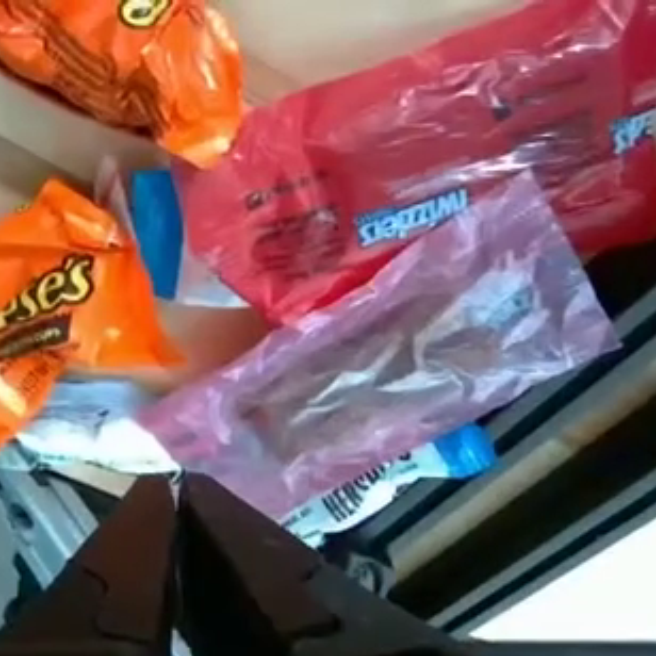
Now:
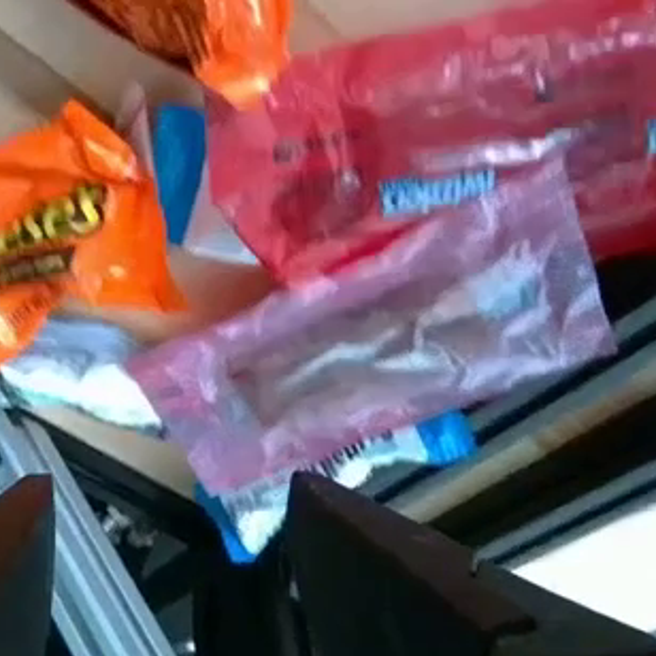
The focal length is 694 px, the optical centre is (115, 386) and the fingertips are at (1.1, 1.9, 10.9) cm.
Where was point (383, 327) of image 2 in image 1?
[382, 352]
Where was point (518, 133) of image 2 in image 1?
[483, 151]
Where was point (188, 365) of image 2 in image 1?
[199, 410]
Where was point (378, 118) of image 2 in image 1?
[342, 156]
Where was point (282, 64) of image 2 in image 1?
[240, 122]
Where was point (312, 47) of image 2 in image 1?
[268, 101]
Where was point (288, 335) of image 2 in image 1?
[291, 371]
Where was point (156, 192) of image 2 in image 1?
[139, 254]
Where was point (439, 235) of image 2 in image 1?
[422, 257]
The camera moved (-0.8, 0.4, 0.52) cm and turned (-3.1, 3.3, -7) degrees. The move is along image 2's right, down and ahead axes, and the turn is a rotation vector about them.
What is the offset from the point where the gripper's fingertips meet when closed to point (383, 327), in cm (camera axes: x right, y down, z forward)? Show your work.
Same point in image 1: (382, 352)
Lens distortion: small
Without the rotation = (382, 352) rotated by (3.1, -3.3, 7) degrees = (342, 345)
Disparity in x = 342 - 383 = -41 px
Pixels from centre = 342 - 115 = 227 px
Depth = (focal length · move right - pixels from centre · move ahead) / disparity = (694 · (-0.8) - 227 · 0.52) / (-41) = (-555.2 - 118.04) / (-41) = -673.24 / (-41) = 16.4 cm
Right of the camera = (x - centre x) · depth / focal length = (383 - 115) · 16.4 / 694 = 6.3 cm
Down from the camera = (y - centre y) · depth / focal length = (327 - 386) · 16.4 / 694 = -1.4 cm
Offset = (right, down, depth) - fingertips = (6.3, -1.4, 16.4) - (1.1, 1.9, 10.9) = (5.2, -3.3, 5.5) cm
Between the fingers? no
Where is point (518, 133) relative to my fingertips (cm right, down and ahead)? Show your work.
Same point in image 1: (483, 151)
Lens distortion: small
Without the rotation = (483, 151) rotated by (3.1, -3.3, 7) degrees = (467, 160)
Disparity in x = 467 - 518 = -51 px
Pixels from centre = 467 - 115 = 352 px
Depth = (focal length · move right - pixels from centre · move ahead) / disparity = (694 · (-0.8) - 352 · 0.52) / (-51) = (-555.2 - 183.04) / (-51) = -738.24 / (-51) = 14.5 cm
Right of the camera = (x - centre x) · depth / focal length = (518 - 115) · 14.5 / 694 = 8.4 cm
Down from the camera = (y - centre y) · depth / focal length = (133 - 386) · 14.5 / 694 = -5.3 cm
Offset = (right, down, depth) - fingertips = (8.4, -5.3, 14.5) - (1.1, 1.9, 10.9) = (7.3, -7.2, 3.6) cm
Between the fingers? no
